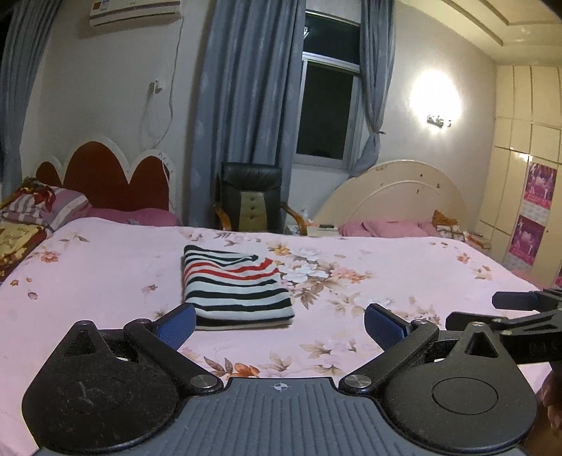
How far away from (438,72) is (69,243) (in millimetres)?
3044

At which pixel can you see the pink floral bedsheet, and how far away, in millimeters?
(404, 280), 731 millimeters

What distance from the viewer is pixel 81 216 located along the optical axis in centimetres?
138.8

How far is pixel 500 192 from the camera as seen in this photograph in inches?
89.77

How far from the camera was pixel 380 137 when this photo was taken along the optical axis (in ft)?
6.74

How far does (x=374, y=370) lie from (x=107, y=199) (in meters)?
2.19

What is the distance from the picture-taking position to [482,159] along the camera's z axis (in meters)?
2.34

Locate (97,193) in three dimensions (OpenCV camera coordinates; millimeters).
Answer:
(-1447, -397, 1685)

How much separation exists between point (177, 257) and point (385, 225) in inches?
78.83

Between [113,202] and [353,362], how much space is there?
2026mm

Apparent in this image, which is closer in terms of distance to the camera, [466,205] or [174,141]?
[174,141]

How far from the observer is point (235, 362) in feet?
1.30

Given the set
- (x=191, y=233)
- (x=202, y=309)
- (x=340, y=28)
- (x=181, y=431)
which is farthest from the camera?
(x=340, y=28)

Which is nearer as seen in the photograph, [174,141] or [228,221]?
[228,221]

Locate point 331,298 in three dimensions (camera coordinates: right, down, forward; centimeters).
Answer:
(11.9, 13.1, 61.0)

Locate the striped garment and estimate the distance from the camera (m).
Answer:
(235, 284), 0.548 m

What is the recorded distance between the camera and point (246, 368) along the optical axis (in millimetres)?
389

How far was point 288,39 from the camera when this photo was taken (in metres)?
1.55

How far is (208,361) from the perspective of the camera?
1.264ft
